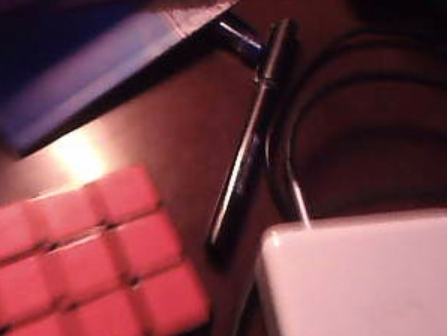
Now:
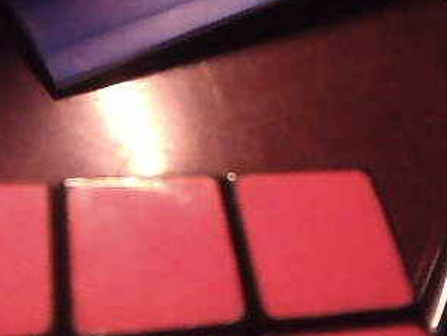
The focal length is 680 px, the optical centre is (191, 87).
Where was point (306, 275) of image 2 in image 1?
[121, 205]
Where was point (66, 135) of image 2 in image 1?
[29, 177]
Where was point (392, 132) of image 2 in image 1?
[198, 136]
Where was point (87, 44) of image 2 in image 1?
[29, 126]
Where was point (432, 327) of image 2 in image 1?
[218, 225]
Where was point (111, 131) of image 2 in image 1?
[52, 169]
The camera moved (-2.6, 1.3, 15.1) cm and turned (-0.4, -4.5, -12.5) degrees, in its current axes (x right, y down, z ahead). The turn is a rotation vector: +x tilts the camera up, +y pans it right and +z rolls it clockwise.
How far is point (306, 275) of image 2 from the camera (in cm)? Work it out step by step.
Same point in image 1: (121, 205)
Lens distortion: small
With the camera's turn undone = (121, 205) rotated by (0.4, 4.5, 12.5) degrees = (151, 187)
Shift in x = 151 − 306 = -155 px
Pixels from centre = 151 − 191 = -40 px
Depth = (focal length × move right − pixels from centre × move ahead) ÷ shift = (680 × (-2.6) − (-40) × 15.1) ÷ (-155) = (-1768 − (-604)) ÷ (-155) = -1164 ÷ (-155) = 7.5 cm
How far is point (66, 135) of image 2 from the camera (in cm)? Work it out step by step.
Same point in image 1: (29, 177)
Lens distortion: small
With the camera's turn undone = (29, 177) rotated by (0.4, 4.5, 12.5) degrees = (69, 140)
Shift in y = 140 − 135 = 5 px, too small to triangulate
Estimated depth ≈ 15.4 cm
